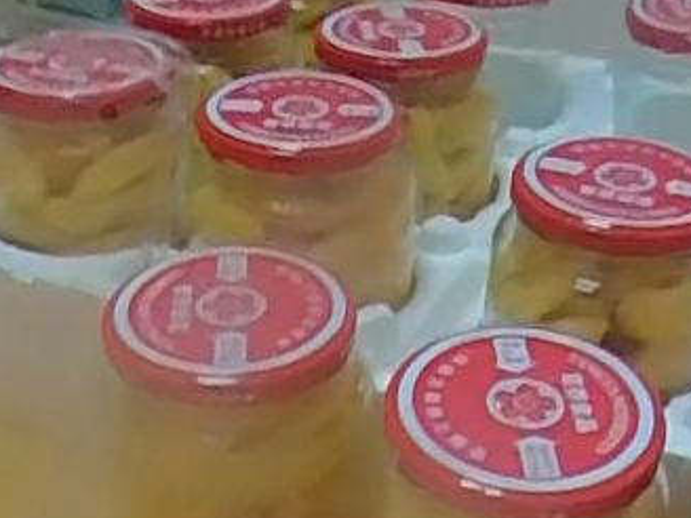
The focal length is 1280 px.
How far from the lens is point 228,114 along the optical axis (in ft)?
1.485

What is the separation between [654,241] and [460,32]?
0.557 feet

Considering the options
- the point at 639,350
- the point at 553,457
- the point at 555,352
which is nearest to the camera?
the point at 553,457

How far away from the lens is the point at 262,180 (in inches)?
17.24

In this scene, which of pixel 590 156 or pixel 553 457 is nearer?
pixel 553 457

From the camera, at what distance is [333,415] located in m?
0.368

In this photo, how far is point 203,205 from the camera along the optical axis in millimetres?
461

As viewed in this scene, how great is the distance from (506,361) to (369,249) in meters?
0.121

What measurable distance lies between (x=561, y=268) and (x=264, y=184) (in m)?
0.106

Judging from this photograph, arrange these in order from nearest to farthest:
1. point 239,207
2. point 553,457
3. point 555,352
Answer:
point 553,457 → point 555,352 → point 239,207

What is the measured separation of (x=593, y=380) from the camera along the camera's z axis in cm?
33.8

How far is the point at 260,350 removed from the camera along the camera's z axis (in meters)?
0.356

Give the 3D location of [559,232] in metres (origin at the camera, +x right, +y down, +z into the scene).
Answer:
(0.066, -0.008, 0.396)

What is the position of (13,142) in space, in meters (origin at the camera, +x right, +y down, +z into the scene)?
(-0.124, -0.044, 0.485)

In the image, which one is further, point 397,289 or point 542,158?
point 397,289

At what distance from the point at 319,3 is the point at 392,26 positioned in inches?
4.44

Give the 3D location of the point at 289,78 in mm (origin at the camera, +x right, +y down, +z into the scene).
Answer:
(-20, -66, 474)

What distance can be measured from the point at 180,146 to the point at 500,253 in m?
0.125

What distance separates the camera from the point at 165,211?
0.487 m

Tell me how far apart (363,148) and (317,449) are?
0.115m

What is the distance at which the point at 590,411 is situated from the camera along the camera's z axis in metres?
0.327

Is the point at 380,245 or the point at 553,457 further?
the point at 380,245

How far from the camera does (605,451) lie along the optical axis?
31.4 centimetres
